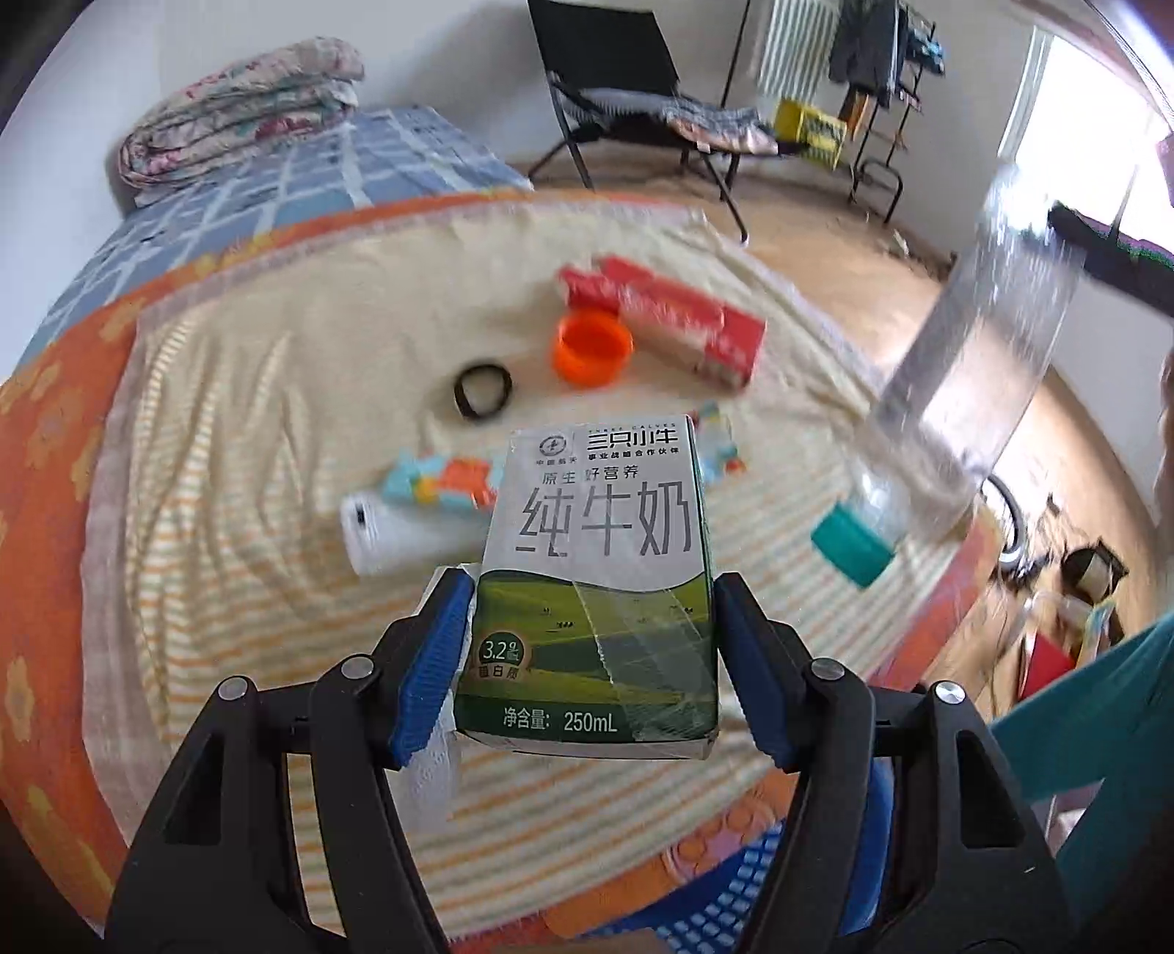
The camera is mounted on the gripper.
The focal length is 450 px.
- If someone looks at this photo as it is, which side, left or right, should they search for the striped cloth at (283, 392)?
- left
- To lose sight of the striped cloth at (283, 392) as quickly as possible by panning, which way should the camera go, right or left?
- right
